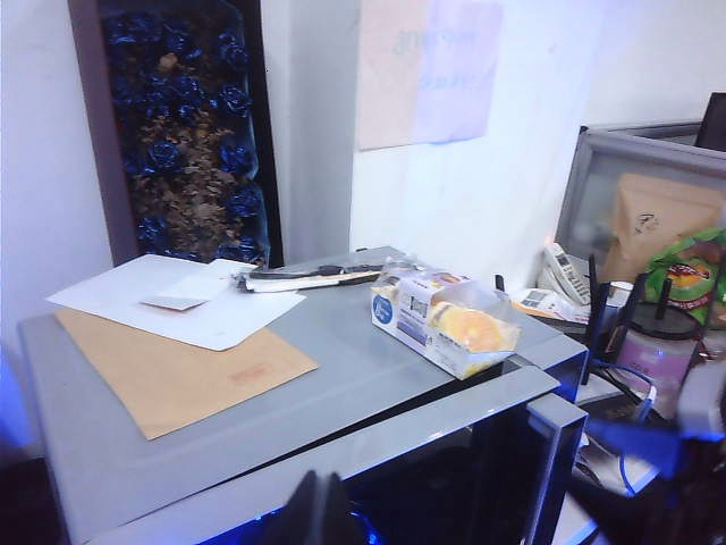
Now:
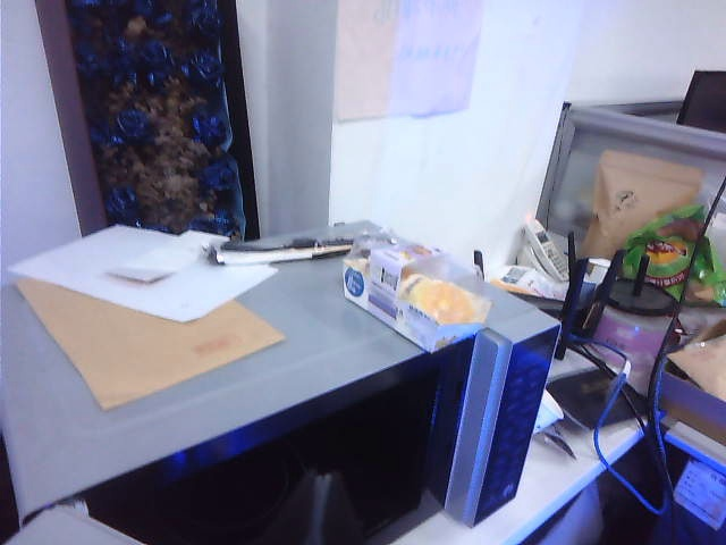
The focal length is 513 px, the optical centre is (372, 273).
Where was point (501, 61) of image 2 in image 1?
[519, 89]
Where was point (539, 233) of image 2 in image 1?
[559, 256]
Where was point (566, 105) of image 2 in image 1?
[583, 129]
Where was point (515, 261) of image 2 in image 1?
[535, 284]
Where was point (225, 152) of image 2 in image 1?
[250, 181]
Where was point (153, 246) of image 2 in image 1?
[185, 275]
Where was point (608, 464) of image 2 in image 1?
[635, 492]
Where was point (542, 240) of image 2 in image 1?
[562, 262]
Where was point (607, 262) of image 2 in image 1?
[629, 285]
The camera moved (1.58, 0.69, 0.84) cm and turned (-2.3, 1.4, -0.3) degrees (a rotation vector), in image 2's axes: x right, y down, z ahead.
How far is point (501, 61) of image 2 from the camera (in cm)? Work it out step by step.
In image 1: (519, 89)
Lens distortion: small
Corrected for the turn = (519, 89) rotated by (2.3, -1.4, 0.3) degrees = (509, 67)
Disparity in x = 509 − 501 = 8 px, too small to triangulate
Depth ≈ 93.2 cm
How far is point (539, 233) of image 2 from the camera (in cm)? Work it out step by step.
In image 1: (559, 256)
Lens distortion: small
Corrected for the turn = (559, 256) rotated by (2.3, -1.4, 0.3) degrees = (545, 237)
Disparity in x = 545 − 539 = 6 px, too small to triangulate
Depth ≈ 117.4 cm
